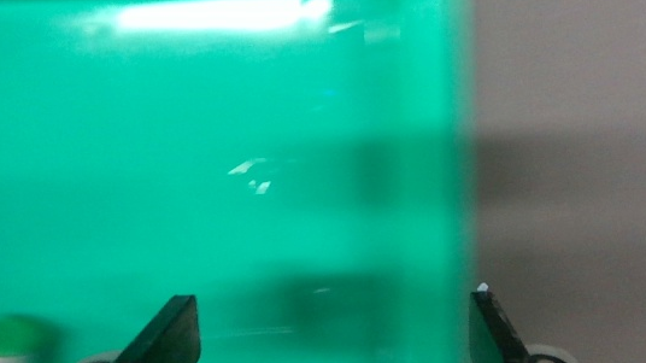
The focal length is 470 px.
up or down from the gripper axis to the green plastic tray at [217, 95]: up
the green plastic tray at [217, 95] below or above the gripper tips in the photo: above
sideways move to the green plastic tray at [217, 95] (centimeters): 5.1 to the left
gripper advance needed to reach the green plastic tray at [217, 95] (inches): 1.4
